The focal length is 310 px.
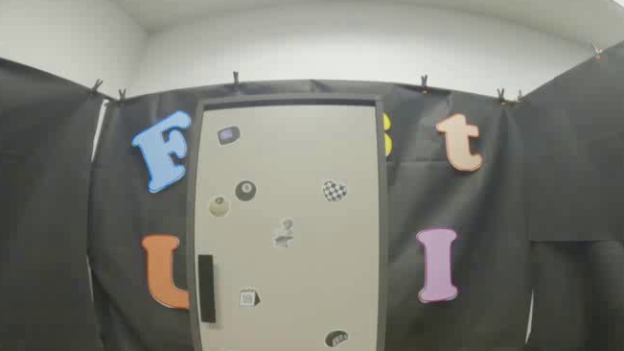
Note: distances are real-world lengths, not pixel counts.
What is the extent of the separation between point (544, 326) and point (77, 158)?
6.858 feet

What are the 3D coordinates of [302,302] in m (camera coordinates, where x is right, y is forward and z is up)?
(-0.018, 0.500, -0.249)

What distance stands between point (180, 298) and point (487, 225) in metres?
1.258

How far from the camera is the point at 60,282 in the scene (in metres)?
0.863

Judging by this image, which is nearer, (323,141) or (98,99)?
(323,141)

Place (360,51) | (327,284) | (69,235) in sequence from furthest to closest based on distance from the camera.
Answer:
(360,51)
(69,235)
(327,284)

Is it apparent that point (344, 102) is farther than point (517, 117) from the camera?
No

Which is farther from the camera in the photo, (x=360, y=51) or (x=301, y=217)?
(x=360, y=51)

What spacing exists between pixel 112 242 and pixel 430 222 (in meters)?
1.275

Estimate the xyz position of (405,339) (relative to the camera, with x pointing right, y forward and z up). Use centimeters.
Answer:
(36.0, 98.8, -68.8)

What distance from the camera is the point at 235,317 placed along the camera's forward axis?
492 mm

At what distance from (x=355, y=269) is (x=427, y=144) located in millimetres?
889

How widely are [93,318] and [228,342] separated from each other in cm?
94.2

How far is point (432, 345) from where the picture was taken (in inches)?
38.39

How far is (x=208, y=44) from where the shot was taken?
1.492m

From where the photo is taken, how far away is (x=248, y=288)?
0.509 meters

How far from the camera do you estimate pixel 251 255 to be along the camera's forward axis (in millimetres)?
528

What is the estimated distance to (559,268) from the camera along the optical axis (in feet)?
2.854

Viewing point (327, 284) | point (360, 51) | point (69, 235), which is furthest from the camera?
point (360, 51)

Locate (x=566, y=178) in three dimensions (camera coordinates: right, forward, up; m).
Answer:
(0.948, 0.907, 0.064)

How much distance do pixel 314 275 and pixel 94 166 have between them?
1.207 m

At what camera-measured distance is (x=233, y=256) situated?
52.8 cm

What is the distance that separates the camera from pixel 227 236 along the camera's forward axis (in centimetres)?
53.9
